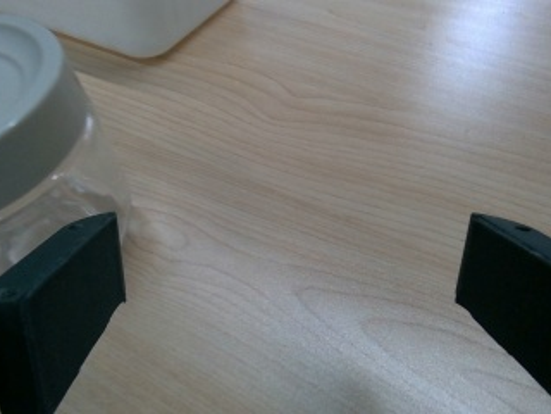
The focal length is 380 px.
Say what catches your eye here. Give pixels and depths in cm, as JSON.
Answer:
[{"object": "white tray", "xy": [124, 21], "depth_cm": 21.9}]

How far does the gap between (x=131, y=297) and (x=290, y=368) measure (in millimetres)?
71

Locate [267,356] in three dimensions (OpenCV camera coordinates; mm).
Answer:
(-3, 56, 142)

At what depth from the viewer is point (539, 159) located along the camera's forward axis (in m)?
0.205

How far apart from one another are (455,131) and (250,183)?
0.397 ft

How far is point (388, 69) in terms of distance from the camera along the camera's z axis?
25.0cm

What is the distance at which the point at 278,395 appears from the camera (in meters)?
0.134

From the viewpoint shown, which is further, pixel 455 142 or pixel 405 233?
pixel 455 142

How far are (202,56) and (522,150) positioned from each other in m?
0.205

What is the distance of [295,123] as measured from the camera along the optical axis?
21.9 centimetres

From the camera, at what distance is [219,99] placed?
0.756 feet

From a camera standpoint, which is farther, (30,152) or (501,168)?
(501,168)

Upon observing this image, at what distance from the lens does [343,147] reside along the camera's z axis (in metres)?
0.208

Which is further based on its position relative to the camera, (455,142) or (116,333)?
(455,142)

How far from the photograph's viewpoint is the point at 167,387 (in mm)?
134

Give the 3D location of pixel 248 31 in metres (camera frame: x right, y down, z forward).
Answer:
(-0.020, -0.130, 0.277)

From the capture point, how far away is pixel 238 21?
285 millimetres

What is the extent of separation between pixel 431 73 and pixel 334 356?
195mm
